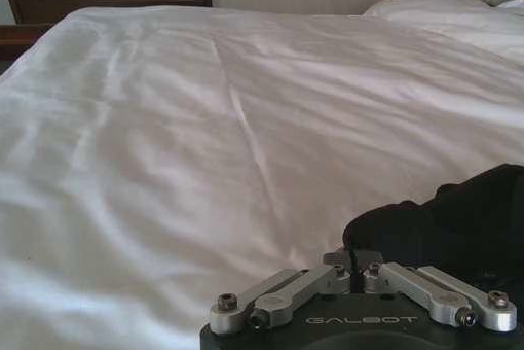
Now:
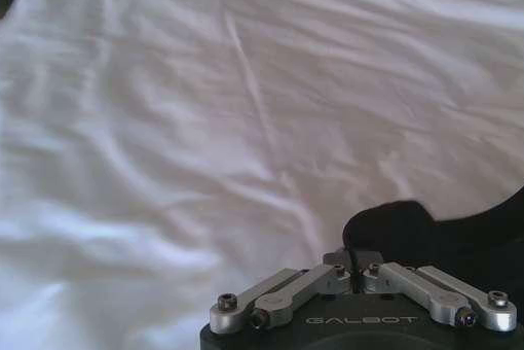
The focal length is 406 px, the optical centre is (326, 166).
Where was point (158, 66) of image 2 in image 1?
[159, 132]
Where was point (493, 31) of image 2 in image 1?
[492, 126]
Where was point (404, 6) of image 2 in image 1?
[405, 98]
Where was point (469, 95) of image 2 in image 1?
hidden
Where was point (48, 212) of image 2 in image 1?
[16, 277]
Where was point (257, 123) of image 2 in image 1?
[263, 195]
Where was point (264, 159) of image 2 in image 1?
[271, 233]
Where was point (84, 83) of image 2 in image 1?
[78, 142]
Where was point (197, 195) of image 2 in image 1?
[195, 267]
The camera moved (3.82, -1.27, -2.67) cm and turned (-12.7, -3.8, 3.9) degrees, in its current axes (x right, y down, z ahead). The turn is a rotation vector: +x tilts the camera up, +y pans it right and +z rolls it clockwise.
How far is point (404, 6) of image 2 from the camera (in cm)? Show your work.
In image 1: (405, 98)
Lens distortion: small
Corrected for the turn = (405, 98) rotated by (12.7, 3.8, -3.9) degrees = (431, -8)
Disparity in x = 431 - 404 = 27 px
Pixels from centre = 431 - 326 = 105 px
Depth = (focal length · move right - pixels from centre · move ahead) / disparity = (406 · 3.82 - 105 · (-2.67)) / 27 = (1550.92 - (-280.35)) / 27 = 1831.27 / 27 = 67.8 cm
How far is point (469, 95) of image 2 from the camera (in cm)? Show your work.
In image 1: hidden, so can't triangulate
Depth by eye ≈ 50.0 cm
